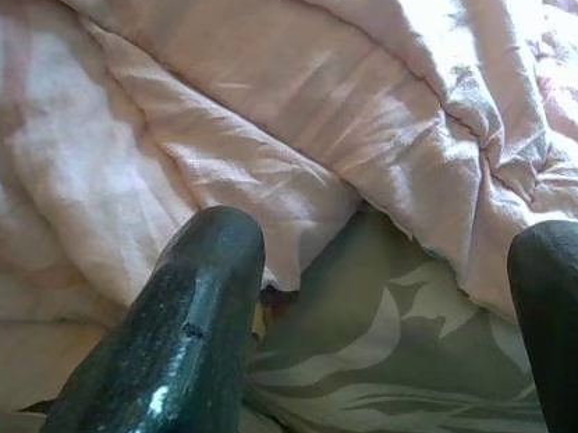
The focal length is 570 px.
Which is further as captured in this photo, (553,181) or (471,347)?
(471,347)

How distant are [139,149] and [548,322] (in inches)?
7.07

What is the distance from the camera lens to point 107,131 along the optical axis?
0.751 ft

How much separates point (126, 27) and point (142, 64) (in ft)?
0.061

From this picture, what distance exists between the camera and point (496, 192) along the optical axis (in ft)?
0.728

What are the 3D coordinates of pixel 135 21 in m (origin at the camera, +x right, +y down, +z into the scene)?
(-0.064, -0.081, 0.241)

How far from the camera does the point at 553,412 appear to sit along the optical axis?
0.263 ft

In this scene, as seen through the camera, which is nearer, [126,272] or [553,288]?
[553,288]

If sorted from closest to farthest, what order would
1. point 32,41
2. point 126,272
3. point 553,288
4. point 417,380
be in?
1. point 553,288
2. point 126,272
3. point 32,41
4. point 417,380

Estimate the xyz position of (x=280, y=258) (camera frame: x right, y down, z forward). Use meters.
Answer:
(-0.003, 0.016, 0.221)

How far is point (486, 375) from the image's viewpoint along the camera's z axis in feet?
0.852

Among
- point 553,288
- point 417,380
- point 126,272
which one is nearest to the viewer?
point 553,288

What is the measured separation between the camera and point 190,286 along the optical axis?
72 mm

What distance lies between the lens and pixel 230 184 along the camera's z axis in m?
0.220

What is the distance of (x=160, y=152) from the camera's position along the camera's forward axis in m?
0.226

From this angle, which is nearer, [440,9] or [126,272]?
[126,272]

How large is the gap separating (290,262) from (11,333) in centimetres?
11.9

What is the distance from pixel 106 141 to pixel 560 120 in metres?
0.192

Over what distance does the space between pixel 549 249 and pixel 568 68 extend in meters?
0.214

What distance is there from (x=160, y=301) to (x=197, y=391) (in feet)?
0.041

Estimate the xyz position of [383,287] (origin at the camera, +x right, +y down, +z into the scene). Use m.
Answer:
(0.042, 0.032, 0.247)

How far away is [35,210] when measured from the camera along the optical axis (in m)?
0.224

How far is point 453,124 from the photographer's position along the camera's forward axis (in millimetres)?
226
